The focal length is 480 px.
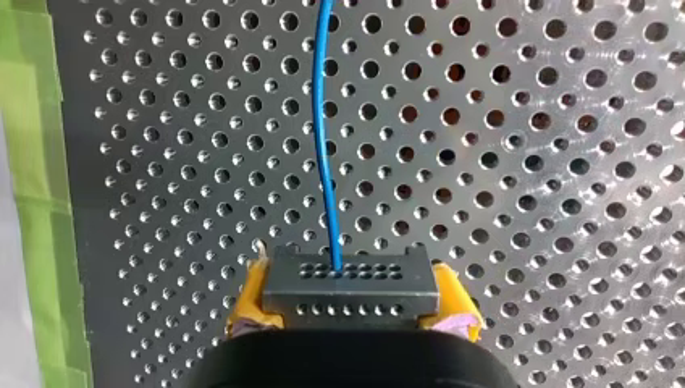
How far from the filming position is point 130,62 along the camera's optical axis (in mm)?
258

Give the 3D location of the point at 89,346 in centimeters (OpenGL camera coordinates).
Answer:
(-17.4, -9.5, -33.3)

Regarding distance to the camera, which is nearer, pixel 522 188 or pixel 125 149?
pixel 522 188

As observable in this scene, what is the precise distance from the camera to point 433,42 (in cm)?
22.4

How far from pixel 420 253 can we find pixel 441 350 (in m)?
0.044

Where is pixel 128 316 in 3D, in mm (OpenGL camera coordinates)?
(-140, -70, -317)

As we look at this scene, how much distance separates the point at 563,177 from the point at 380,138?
8.9 cm

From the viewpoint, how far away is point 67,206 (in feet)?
0.977

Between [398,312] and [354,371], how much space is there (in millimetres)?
39

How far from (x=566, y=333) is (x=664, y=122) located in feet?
0.383

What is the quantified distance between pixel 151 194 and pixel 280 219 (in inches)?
3.09

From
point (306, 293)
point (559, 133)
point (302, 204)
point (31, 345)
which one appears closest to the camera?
point (306, 293)

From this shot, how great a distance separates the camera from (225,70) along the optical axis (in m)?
0.248

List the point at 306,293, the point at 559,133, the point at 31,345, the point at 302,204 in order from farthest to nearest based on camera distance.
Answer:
the point at 31,345, the point at 302,204, the point at 559,133, the point at 306,293

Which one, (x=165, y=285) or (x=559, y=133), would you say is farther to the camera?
(x=165, y=285)

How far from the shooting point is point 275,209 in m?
0.269

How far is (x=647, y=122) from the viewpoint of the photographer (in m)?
0.217

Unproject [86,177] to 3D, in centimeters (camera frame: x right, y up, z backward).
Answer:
(-15.2, 1.8, -28.8)

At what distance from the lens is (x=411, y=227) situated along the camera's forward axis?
0.841 feet

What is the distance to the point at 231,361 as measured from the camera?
0.258ft

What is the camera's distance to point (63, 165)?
0.288m

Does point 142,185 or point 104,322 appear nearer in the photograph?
point 142,185

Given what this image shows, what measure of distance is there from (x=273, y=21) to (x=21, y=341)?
11.52 inches
